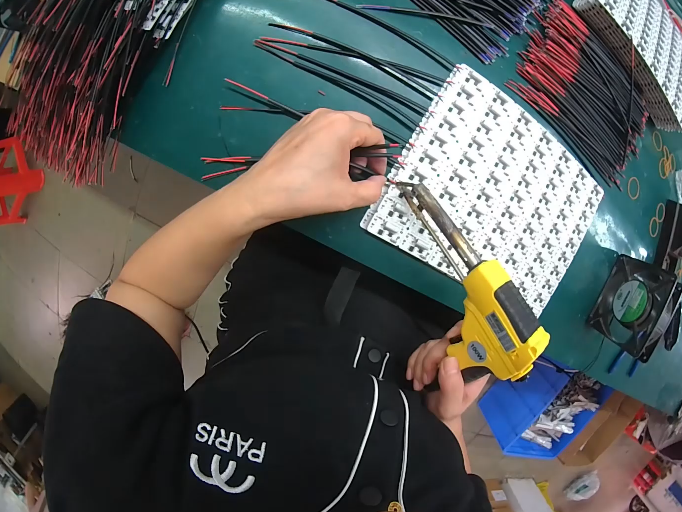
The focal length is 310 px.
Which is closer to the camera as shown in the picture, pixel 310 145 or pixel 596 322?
pixel 310 145

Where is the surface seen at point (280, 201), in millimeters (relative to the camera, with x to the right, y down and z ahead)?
(-41, -37, 200)

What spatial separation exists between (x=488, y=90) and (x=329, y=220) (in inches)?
8.18

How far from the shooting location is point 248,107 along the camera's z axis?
25.1cm

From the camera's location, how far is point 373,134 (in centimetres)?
21.8

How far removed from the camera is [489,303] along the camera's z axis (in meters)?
0.194

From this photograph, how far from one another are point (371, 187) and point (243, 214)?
0.100 meters

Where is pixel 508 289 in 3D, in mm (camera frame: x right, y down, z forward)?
(117, 23, 191)

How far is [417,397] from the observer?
0.264 meters

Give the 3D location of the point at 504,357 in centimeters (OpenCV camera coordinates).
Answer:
(11.8, 7.4, 19.0)

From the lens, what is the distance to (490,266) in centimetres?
20.1

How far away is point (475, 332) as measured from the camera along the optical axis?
0.695 ft

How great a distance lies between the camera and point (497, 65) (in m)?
0.245

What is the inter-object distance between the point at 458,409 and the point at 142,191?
4.281 ft

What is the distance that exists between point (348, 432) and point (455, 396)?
4.11 inches

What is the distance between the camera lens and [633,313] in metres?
0.248

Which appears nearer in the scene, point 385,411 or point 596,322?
point 385,411

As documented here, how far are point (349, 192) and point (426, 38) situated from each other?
0.609ft

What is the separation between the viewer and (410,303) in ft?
1.453

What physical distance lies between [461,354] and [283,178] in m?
0.194
